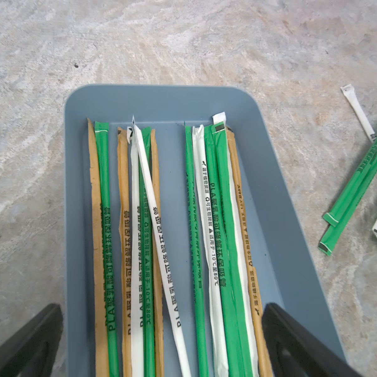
Question: Are my fingertips within 10 centimetres of the storage box @ 160,100?
Answer: no

